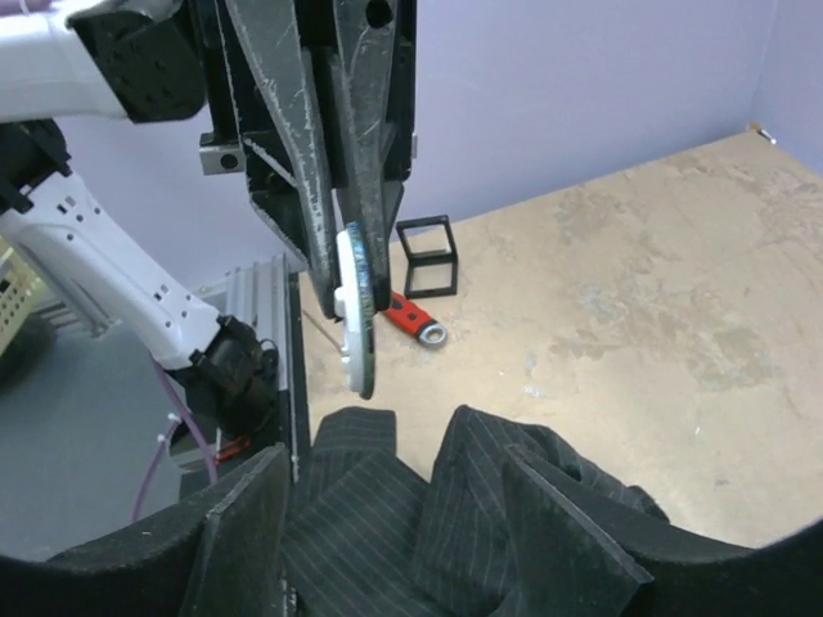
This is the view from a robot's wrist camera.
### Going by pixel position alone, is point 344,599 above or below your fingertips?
Point 344,599 appears below the fingertips in the image.

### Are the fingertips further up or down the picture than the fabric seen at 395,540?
The fingertips are further up in the picture.

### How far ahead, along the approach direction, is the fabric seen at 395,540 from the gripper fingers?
The forward distance from the fingertips along the gripper's axis to the fabric seen at 395,540 is 0.152m.

